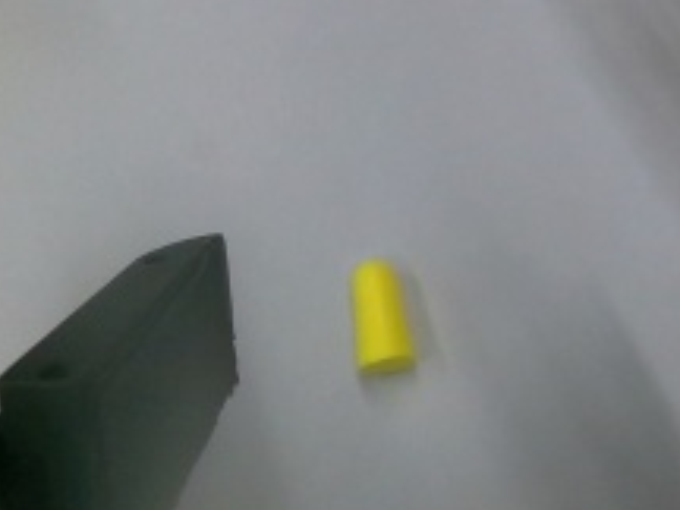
Which is closer: pixel (26, 420), pixel (133, 149)?
Answer: pixel (26, 420)
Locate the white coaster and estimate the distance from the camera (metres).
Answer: Not in this picture.
Give the pixel coordinates of the plug.
Answer: (385, 319)
For this image, is the camera closer to pixel (470, 234) or not, when compared with pixel (14, 489)? Write 1 for yes and 0 for no.
Answer: 0
